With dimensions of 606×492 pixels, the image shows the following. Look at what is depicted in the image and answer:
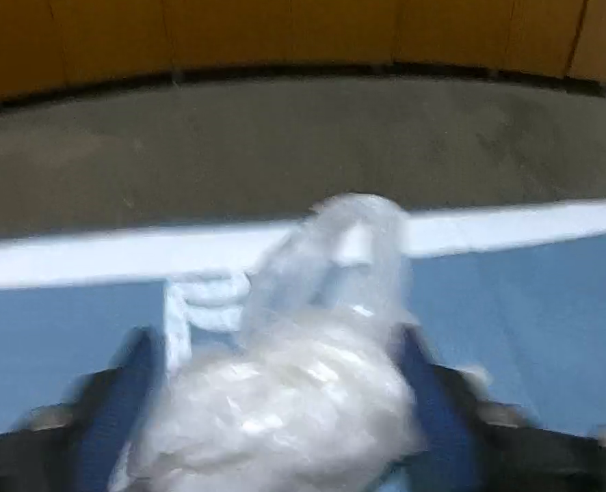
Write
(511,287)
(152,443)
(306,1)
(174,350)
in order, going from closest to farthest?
1. (152,443)
2. (174,350)
3. (511,287)
4. (306,1)

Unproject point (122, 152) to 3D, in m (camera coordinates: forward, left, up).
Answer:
(1.083, 0.506, 0.263)

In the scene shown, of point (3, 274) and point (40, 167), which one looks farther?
point (40, 167)

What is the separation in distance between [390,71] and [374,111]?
315 millimetres

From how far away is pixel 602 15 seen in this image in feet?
3.89

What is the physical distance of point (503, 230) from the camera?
0.19 m

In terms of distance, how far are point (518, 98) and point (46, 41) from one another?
1.70 meters

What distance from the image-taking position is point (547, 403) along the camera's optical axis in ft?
0.44

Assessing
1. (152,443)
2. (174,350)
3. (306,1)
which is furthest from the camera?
(306,1)

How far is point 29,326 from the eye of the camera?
0.15 meters

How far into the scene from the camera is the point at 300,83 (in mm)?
1347

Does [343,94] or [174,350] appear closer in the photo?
[174,350]

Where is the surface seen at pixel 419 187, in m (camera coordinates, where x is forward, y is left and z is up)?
(1.007, -0.289, 0.143)

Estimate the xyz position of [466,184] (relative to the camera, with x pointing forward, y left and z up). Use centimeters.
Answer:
(102.4, -42.3, 15.5)

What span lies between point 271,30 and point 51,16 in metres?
0.73

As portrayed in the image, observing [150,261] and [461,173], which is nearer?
[150,261]

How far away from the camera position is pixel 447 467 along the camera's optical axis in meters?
0.08

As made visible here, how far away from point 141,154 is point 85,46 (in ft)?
1.58

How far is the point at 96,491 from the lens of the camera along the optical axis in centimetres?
6.9

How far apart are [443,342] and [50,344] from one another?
15.4 centimetres

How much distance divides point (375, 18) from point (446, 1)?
261 millimetres

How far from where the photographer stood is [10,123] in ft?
3.95

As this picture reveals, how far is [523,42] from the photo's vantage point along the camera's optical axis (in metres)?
1.30
